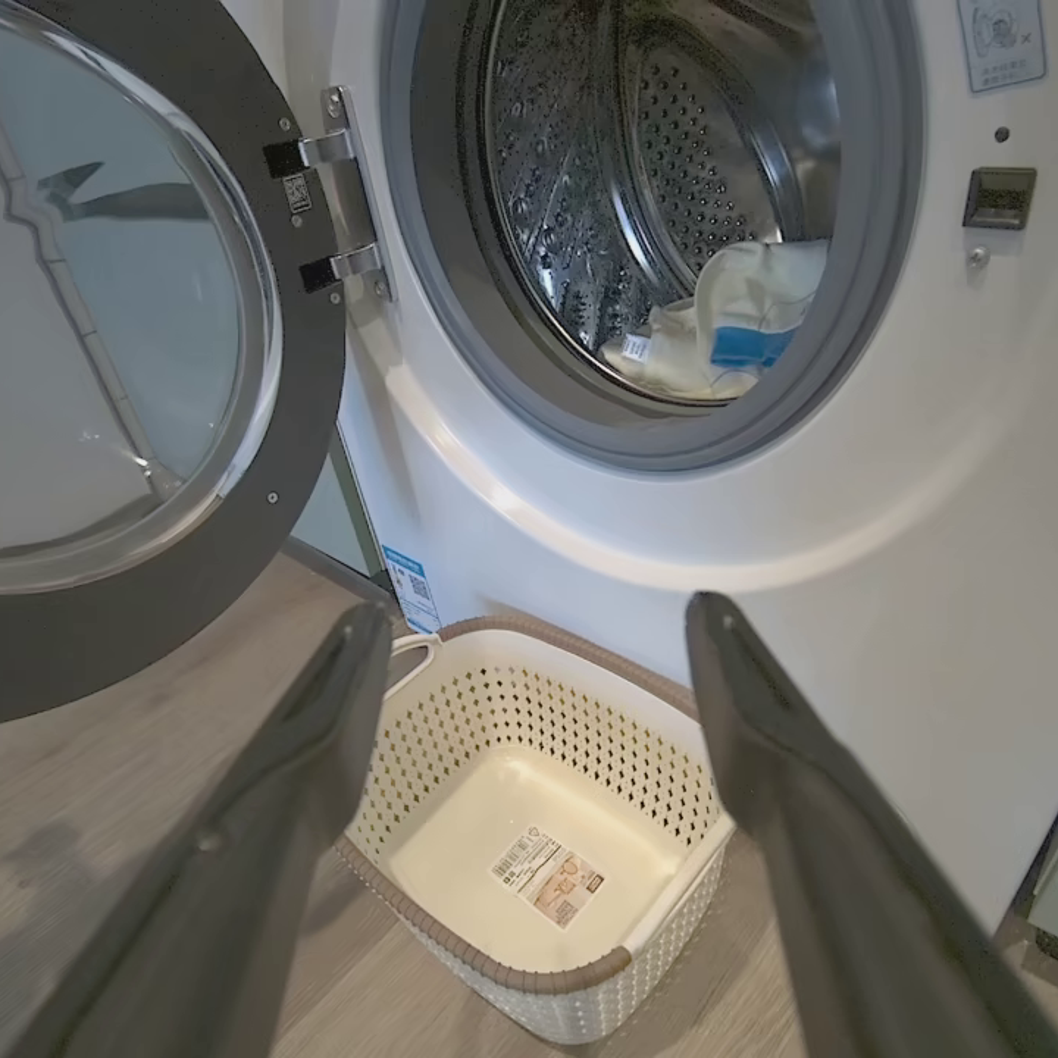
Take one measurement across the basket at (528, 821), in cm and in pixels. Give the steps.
Real span ≈ 23.9 cm
Edges: (454, 970), (612, 654)
Apparent span = √((612 - 454)² + (970 - 654)²) = 353 px
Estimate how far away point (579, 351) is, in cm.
53.8
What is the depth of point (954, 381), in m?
0.299
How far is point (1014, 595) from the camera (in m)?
0.315
